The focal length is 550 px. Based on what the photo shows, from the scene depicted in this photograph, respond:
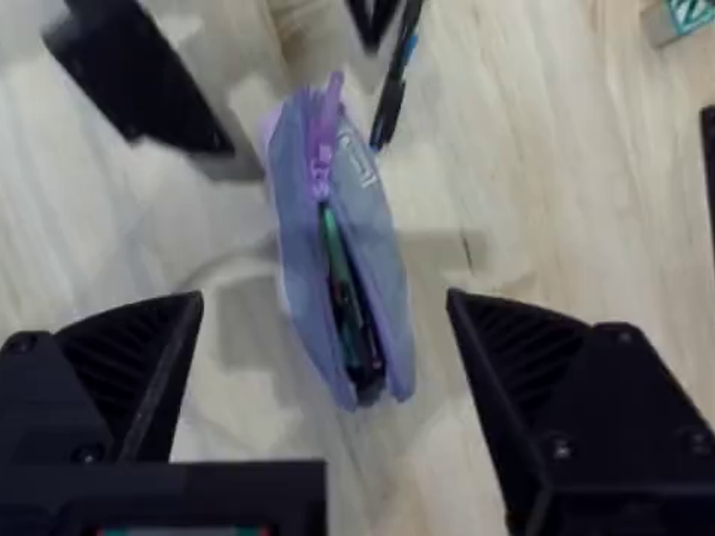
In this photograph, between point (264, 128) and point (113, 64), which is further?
point (264, 128)

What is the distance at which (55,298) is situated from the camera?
0.401 meters

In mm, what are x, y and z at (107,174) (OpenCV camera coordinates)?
(-187, -70, 395)

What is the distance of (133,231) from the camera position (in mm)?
401

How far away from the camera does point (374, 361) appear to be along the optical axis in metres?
0.365

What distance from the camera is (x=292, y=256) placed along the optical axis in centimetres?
36.2

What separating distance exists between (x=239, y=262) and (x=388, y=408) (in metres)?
0.163

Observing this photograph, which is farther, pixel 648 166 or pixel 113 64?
pixel 648 166

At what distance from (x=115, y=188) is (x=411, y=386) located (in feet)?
0.849

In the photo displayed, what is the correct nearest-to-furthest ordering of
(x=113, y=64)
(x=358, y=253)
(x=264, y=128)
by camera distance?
(x=113, y=64)
(x=358, y=253)
(x=264, y=128)

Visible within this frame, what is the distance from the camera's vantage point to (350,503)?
43.7cm

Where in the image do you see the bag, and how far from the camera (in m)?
[338,237], 0.324 m

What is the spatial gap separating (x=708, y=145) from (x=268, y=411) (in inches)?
15.42

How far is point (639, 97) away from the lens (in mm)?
425

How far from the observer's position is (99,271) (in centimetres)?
40.2

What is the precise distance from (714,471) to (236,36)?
0.387 metres

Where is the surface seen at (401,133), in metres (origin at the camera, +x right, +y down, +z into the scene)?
(0.032, -0.101, 0.412)

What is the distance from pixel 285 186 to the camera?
34.7 centimetres
